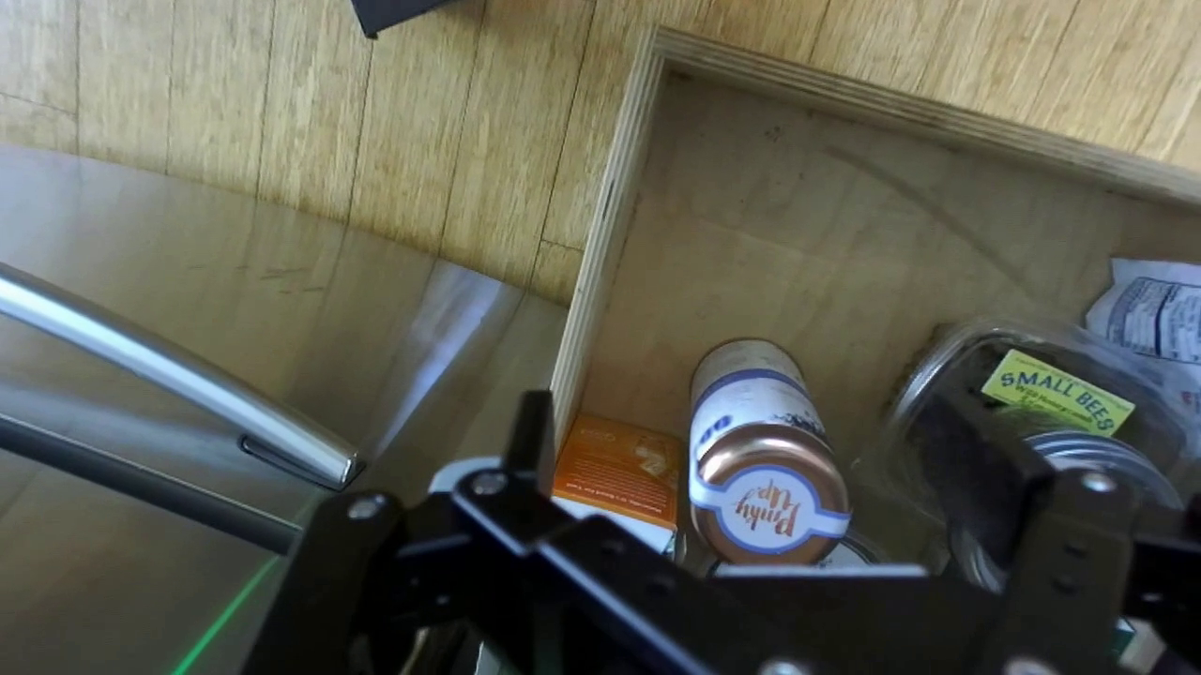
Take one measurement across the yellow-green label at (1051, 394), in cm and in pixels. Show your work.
True size ≈ 6.6 cm
Edge pixels: (995, 369), (1120, 426)
Apparent size = sqrt((1120 - 995)^2 + (426 - 369)^2) = 137 px
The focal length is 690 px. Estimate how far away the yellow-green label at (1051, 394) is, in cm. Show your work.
Distance = focal length * true size / apparent size = 690 * 6.6 / 137 = 33.2 cm
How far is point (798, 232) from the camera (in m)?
0.39
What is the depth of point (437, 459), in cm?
50.3
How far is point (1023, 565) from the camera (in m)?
0.09
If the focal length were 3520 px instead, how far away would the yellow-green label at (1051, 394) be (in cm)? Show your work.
Distance = focal length * true size / apparent size = 3520 * 6.6 / 137 = 169.6 cm
